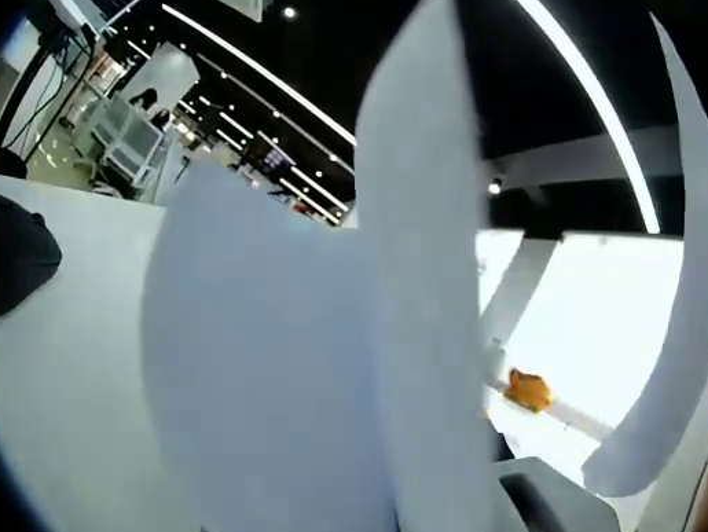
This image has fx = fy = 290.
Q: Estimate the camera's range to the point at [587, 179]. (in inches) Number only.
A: 78
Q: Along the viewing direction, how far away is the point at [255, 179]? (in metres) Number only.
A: 3.17
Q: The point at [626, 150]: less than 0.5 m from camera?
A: No.
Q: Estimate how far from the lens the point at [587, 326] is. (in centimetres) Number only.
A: 208
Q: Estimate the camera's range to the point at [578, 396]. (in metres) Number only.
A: 1.80
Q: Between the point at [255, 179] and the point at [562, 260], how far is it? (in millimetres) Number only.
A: 3749
